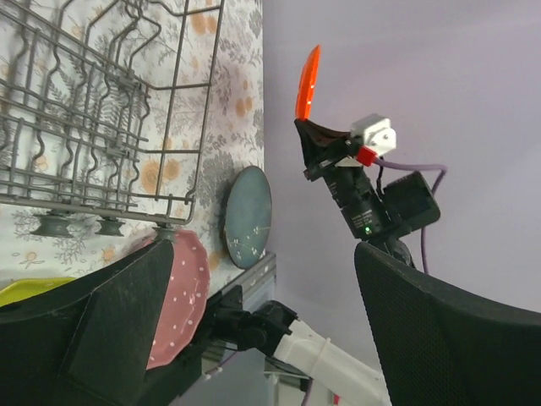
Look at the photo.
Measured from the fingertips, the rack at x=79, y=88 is 30.6 cm away.
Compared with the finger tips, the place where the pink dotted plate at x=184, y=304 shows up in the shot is lower.
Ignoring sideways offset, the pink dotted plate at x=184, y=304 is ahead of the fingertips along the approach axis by 13.4 cm.
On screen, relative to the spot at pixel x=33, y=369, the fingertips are higher.
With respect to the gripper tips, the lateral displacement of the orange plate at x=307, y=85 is 6.5 cm to the right.
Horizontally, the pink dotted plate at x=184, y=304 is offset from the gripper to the left.
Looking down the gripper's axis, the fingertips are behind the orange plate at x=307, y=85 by 38.6 cm.
